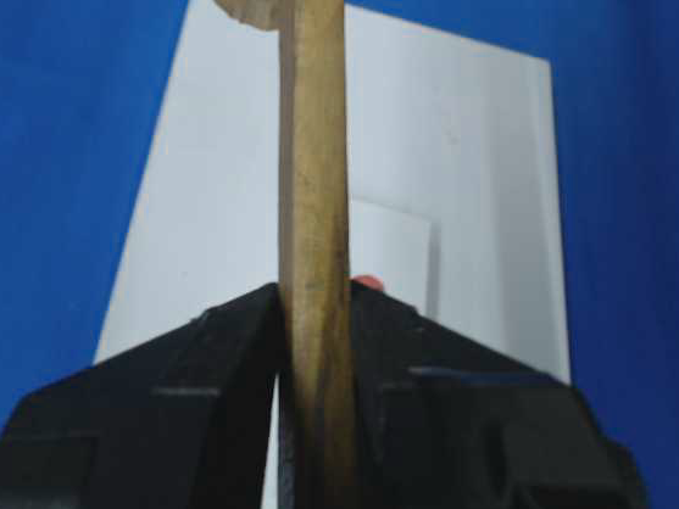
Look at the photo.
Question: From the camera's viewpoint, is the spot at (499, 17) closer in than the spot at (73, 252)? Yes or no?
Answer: no

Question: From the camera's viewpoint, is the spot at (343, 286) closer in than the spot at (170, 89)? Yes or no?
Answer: yes

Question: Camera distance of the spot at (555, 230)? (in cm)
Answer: around 44.0 centimetres

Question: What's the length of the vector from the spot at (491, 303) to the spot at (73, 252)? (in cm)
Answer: around 20.6 centimetres

